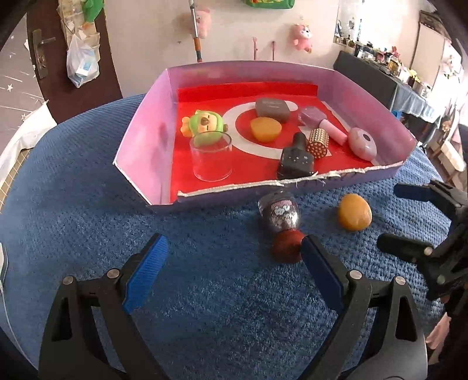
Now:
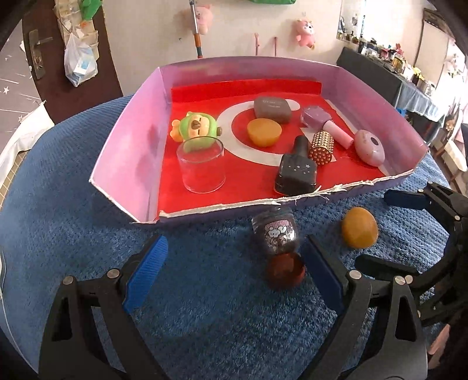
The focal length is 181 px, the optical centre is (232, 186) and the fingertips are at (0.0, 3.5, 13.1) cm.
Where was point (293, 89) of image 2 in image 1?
[291, 91]
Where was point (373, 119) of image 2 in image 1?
[366, 119]
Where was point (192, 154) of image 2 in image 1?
[202, 146]
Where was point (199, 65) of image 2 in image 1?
[203, 68]
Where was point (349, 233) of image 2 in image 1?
[345, 217]
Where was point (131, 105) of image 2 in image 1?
[144, 102]
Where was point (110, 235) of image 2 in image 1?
[122, 221]
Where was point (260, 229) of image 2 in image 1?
[266, 211]
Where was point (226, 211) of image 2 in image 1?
[237, 192]
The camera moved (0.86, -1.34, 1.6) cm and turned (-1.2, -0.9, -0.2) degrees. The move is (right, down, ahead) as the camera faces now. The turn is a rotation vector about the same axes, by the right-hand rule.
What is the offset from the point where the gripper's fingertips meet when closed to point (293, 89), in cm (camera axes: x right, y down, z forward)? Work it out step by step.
Same point in image 1: (291, 91)
Lens distortion: too large to triangulate
Depth by eye ≈ 25.4 cm
Right of the camera ≈ 10.0 cm
Down from the camera ≈ -16.1 cm
From the fingertips = (right, down, depth) - fingertips = (10.0, -16.1, 25.4) - (0.0, 3.5, 13.1) = (10.0, -19.6, 12.3) cm
Between the fingers? no
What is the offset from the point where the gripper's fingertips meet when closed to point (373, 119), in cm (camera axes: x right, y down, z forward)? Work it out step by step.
Same point in image 1: (366, 119)
Lens distortion: too large to triangulate
Depth by eye ≈ 19.4 cm
Right of the camera ≈ 21.0 cm
Down from the camera ≈ -10.0 cm
From the fingertips = (right, down, depth) - fingertips = (21.0, -10.0, 19.4) - (0.0, 3.5, 13.1) = (21.0, -13.5, 6.3) cm
Between the fingers? no
